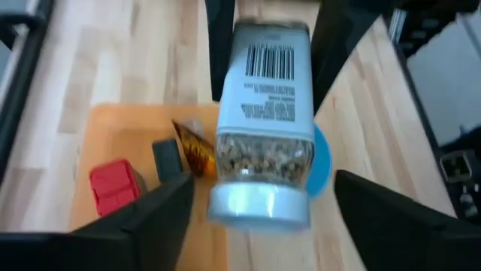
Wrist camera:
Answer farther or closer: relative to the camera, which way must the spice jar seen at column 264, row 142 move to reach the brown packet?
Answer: Farther.
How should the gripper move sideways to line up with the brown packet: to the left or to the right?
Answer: Left.
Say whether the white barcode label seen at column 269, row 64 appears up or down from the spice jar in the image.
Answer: Up.
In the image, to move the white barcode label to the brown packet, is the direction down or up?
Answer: Down.
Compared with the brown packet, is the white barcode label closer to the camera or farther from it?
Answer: Closer.
